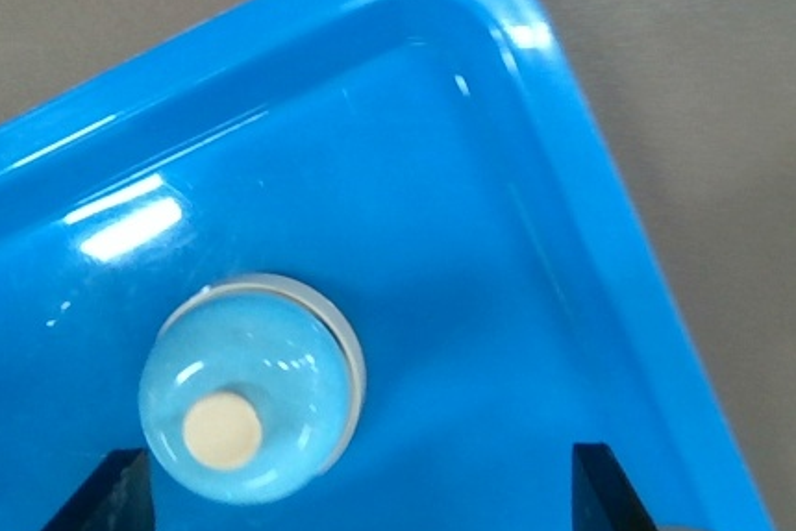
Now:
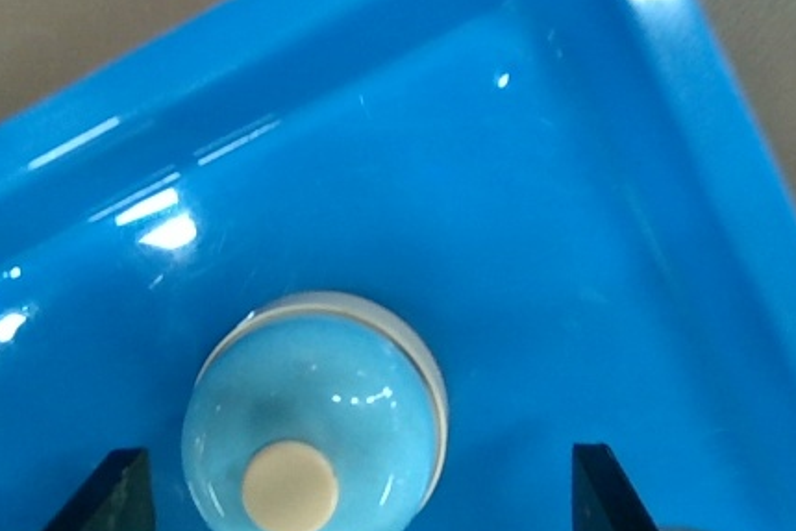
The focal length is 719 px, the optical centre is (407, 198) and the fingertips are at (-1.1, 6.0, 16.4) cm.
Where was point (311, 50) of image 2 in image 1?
[256, 74]
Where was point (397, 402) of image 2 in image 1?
[317, 367]
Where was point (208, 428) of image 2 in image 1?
[159, 382]
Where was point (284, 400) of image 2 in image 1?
[222, 361]
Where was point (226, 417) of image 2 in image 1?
[174, 373]
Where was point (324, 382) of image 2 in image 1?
[257, 347]
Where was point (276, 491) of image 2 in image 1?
[212, 432]
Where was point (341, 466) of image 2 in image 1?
[266, 414]
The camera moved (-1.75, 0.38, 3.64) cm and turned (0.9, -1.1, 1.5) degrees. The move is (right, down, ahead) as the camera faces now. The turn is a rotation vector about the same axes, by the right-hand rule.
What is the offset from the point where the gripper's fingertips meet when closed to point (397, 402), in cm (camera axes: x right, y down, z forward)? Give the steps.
Same point in image 1: (317, 367)
Lens distortion: small
Without the rotation = (317, 367) rotated by (-0.9, 1.1, -1.5) degrees = (335, 381)
Parallax in x = 335 - 397 = -62 px
Pixels from centre = 335 - 407 = -72 px
Depth = (focal length * move right - pixels from centre * move ahead) / parallax = (719 * (-1.75) - (-72) * 3.64) / (-62) = (-1258.25 - (-262.08)) / (-62) = -996.17 / (-62) = 16.1 cm
Right of the camera = (x - centre x) * depth / focal length = (397 - 407) * 16.1 / 719 = -0.2 cm
Down from the camera = (y - centre y) * depth / focal length = (402 - 198) * 16.1 / 719 = 4.6 cm
Offset = (right, down, depth) - fingertips = (-0.2, 4.6, 16.1) - (-1.1, 6.0, 16.4) = (0.9, -1.4, -0.3) cm
Between the fingers? maybe
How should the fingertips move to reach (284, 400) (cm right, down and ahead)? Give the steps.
Same point in image 1: (222, 361)
Lens distortion: small
Without the rotation = (222, 361) rotated by (-0.9, 1.1, -1.5) degrees = (240, 377)
Parallax in x = 240 - 284 = -44 px
Pixels from centre = 240 - 407 = -167 px
Depth = (focal length * move right - pixels from centre * move ahead) / parallax = (719 * (-1.75) - (-167) * 3.64) / (-44) = (-1258.25 - (-607.88)) / (-44) = -650.37 / (-44) = 14.8 cm
Right of the camera = (x - centre x) * depth / focal length = (284 - 407) * 14.8 / 719 = -2.5 cm
Down from the camera = (y - centre y) * depth / focal length = (400 - 198) * 14.8 / 719 = 4.2 cm
Offset = (right, down, depth) - fingertips = (-2.5, 4.2, 14.8) - (-1.1, 6.0, 16.4) = (-1.4, -1.8, -1.6) cm
Between the fingers? no
